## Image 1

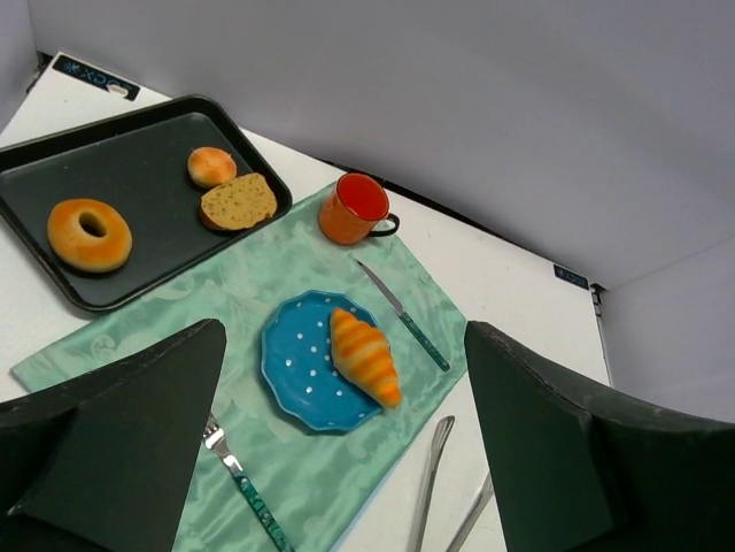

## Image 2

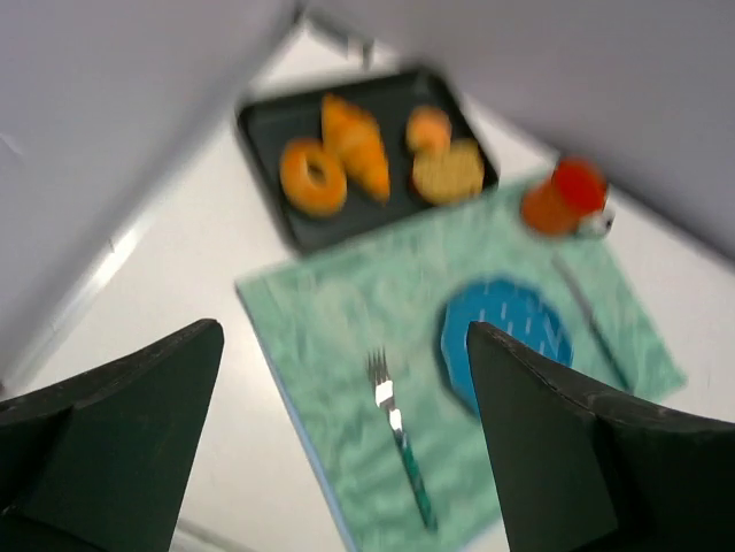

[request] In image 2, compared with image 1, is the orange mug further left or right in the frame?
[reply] right
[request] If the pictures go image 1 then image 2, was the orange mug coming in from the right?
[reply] no
